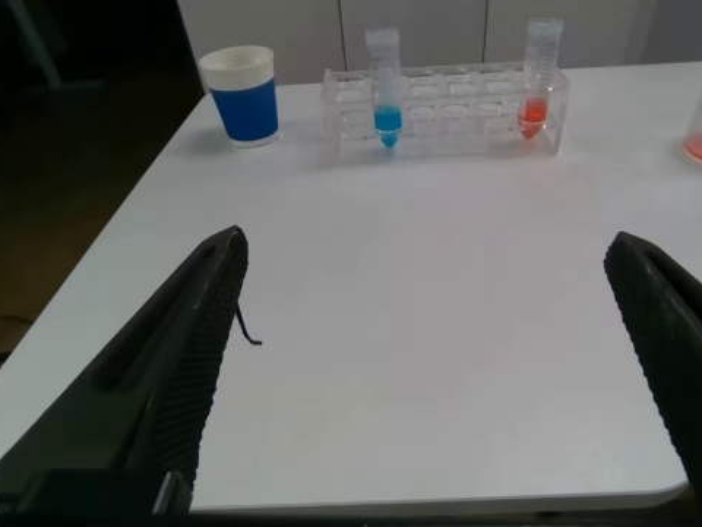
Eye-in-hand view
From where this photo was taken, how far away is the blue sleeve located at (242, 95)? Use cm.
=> I'd say 50.1 centimeters.
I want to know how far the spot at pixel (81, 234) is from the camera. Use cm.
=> 183.4 centimeters, roughly.
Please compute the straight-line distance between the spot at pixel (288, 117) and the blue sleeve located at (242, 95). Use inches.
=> ~4.0 inches
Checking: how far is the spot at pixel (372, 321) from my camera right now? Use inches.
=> Close to 13.0 inches.
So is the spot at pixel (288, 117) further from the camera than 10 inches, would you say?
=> Yes
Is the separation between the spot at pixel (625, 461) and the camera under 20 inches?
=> Yes
